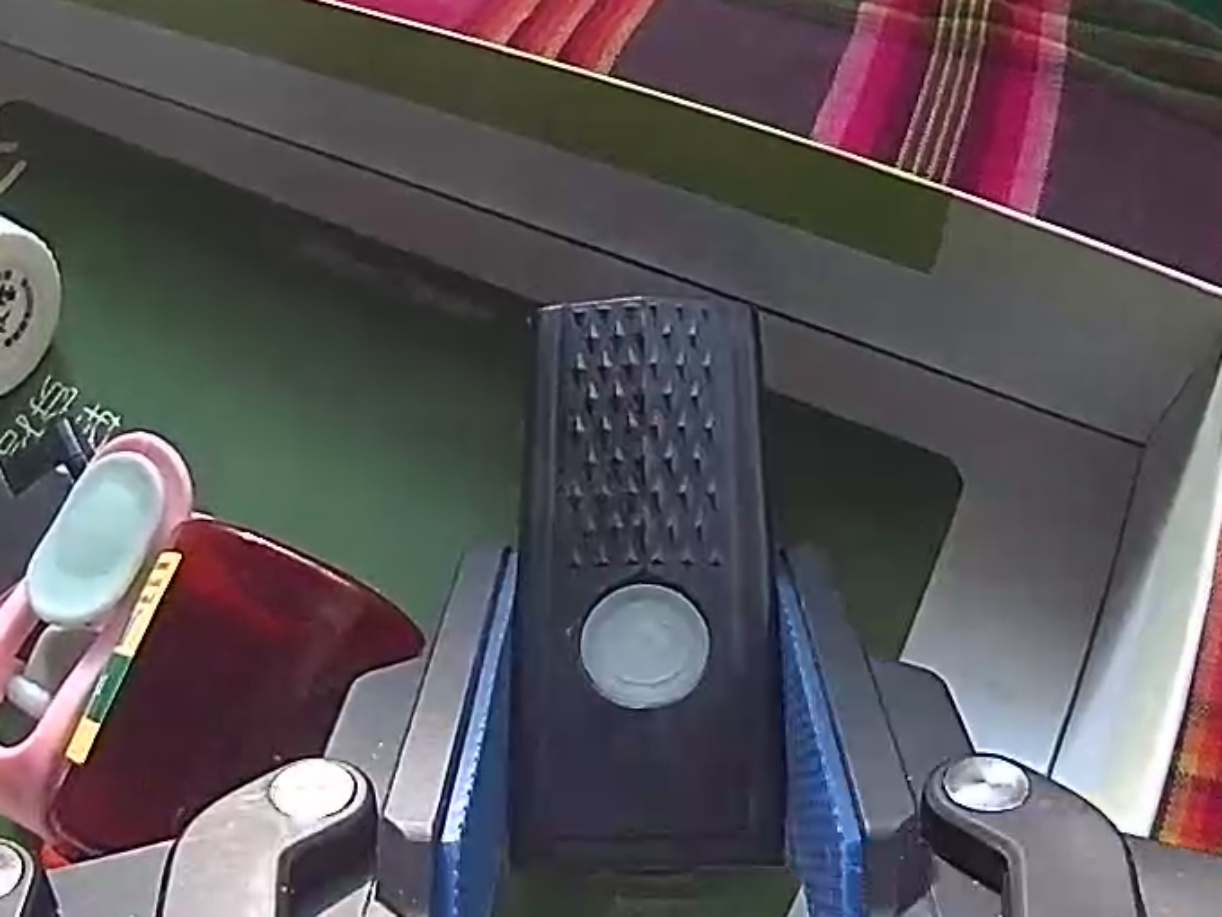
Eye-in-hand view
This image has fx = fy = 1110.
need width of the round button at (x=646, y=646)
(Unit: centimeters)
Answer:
The estimated width of the round button at (x=646, y=646) is 1.3cm.
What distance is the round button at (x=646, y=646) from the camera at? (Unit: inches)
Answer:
The round button at (x=646, y=646) has a depth from the camera of 4.2in.
